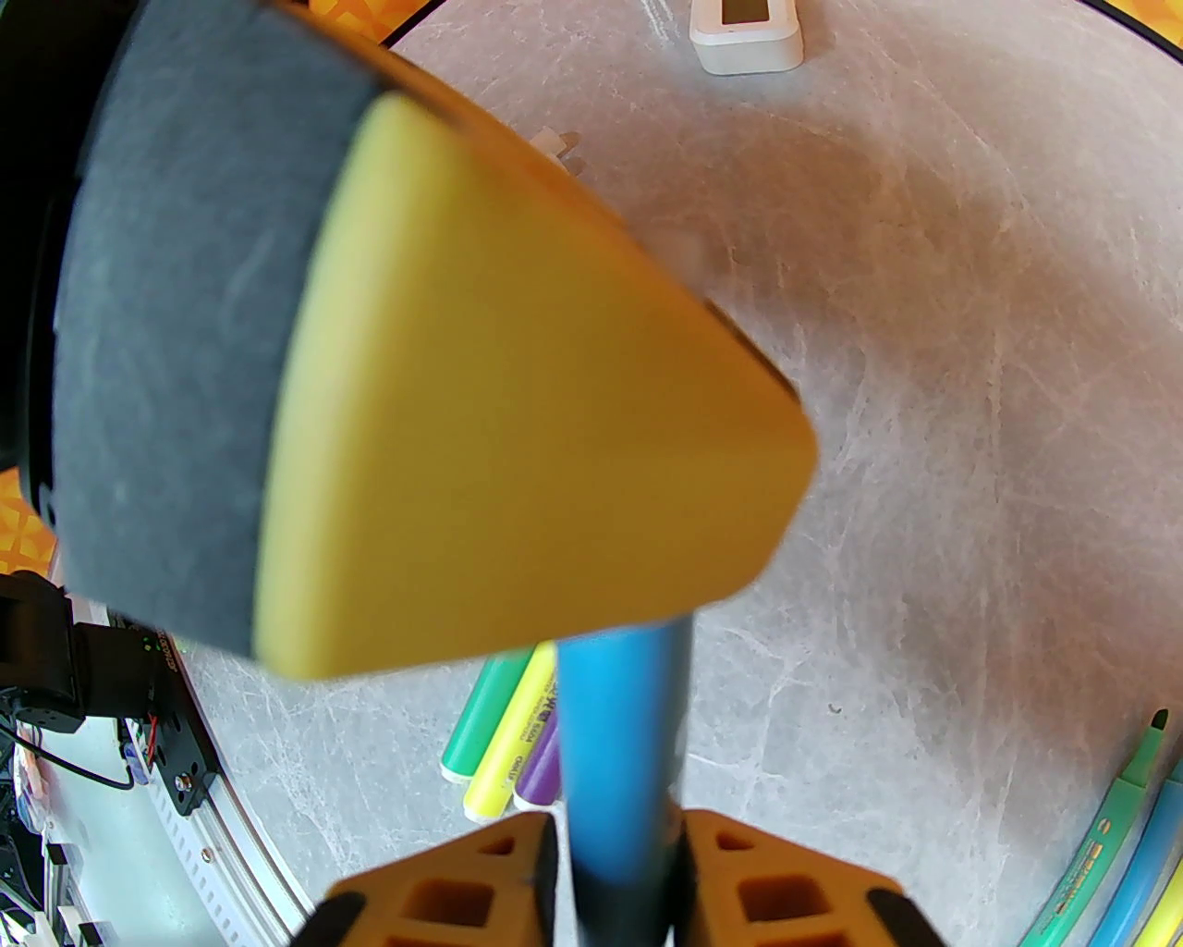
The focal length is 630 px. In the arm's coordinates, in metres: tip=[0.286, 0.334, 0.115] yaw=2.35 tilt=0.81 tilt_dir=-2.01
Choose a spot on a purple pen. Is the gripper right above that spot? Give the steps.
Purple pen: at (540, 784)
Where the gripper would land: (611, 816)
Offset right in the picture ≈ -0.061 m
Offset up in the picture ≈ -0.015 m (as if seen from straight overhead; perspective puts the point's pixel above the landing spot)
Picture right, in the arm's axes = (cos(yaw), sin(yaw)) = (cos(2.35), sin(2.35)) = (-0.703, 0.711)
Picture up, in the arm's axes = (-sin(yaw), cos(yaw)) = (-0.711, -0.703)
Move = offset right · picture right + offset up · picture up = -0.061 · (-0.703, 0.711) + (-0.015) · (-0.711, -0.703) = (0.054, -0.033) m
Goal = tip + move = (0.286, 0.334) + (0.054, -0.033) = (0.340, 0.301) m
Distance to move = √(0.054² + (-0.033)²) = 0.063 m
Lined up (within 0.02 m)? 0.063 ≥ 0.02, so no
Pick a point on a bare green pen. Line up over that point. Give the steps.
Bare green pen: at (491, 695)
Where the gripper would land: (611, 816)
Offset right in the picture ≈ -0.079 m
Offset up in the picture ≈ 0.016 m
Picture right, in the arm's axes = (cos(yaw), sin(yaw)) = (cos(2.35), sin(2.35)) = (-0.703, 0.711)
Picture up, in the arm's axes = (-sin(yaw), cos(yaw)) = (-0.711, -0.703)
Move = offset right · picture right + offset up · picture up = -0.079 · (-0.703, 0.711) + 0.016 · (-0.711, -0.703) = (0.044, -0.067) m
Goal = tip + move = (0.286, 0.334) + (0.044, -0.067) = (0.330, 0.267) m
Distance to move = √(0.044² + (-0.067)²) = 0.080 m
Lined up before moving (within 0.02 m)? 0.080 ≥ 0.02, so no
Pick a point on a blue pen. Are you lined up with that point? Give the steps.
Blue pen: at (626, 679)
Where the gripper would land: (611, 816)
Offset right in the picture ≈ 0.013 m
Offset up in the picture ≈ 0.023 m
Picture right, in the arm's axes = (cos(yaw), sin(yaw)) = (cos(2.35), sin(2.35)) = (-0.703, 0.711)
Picture up, in the arm's axes = (-sin(yaw), cos(yaw)) = (-0.711, -0.703)
Move = offset right · picture right + offset up · picture up = 0.013 · (-0.703, 0.711) + 0.023 · (-0.711, -0.703) = (-0.025, -0.007) m
Goal = tip + move = (0.286, 0.334) + (-0.025, -0.007) = (0.261, 0.327) m
Distance to move = √((-0.025)² + (-0.007)²) = 0.026 m
Lined up (within 0.02 m)? 0.026 ≥ 0.02, so no
